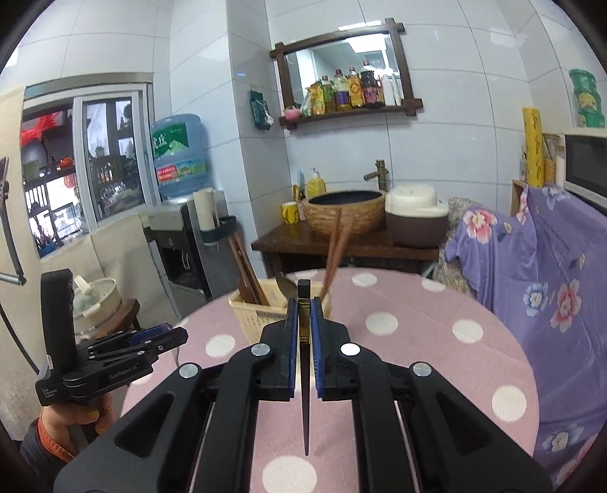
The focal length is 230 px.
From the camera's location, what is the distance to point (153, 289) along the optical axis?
3.463ft

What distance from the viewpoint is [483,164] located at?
2.834ft

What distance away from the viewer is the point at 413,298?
0.50 metres

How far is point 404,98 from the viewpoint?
0.89 m

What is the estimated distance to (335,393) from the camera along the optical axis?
63 mm

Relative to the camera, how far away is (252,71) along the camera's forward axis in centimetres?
94.6

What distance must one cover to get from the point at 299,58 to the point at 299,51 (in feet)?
0.18

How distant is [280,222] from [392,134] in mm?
762

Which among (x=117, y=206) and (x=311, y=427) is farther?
(x=117, y=206)

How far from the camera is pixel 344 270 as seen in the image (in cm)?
69.1

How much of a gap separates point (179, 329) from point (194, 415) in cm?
18.4

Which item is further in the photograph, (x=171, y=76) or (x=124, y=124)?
(x=171, y=76)

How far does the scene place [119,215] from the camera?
0.91m

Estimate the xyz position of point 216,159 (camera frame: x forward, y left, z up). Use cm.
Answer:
(103.9, 42.8, 42.0)

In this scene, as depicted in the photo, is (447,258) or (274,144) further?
(274,144)

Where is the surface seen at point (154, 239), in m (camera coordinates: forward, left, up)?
(1.035, 0.770, 0.029)

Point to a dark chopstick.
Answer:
(305, 398)

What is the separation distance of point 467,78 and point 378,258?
104.4cm
